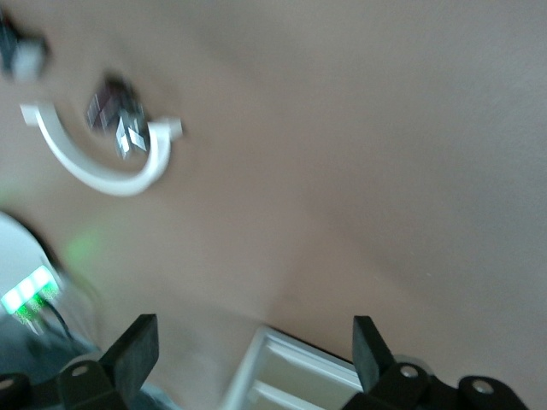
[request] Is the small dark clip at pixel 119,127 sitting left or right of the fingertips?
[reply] Left
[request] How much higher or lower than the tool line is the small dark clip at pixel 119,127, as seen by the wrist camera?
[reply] 13.3 cm up
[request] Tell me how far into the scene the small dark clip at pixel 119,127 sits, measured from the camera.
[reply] About 35.8 cm
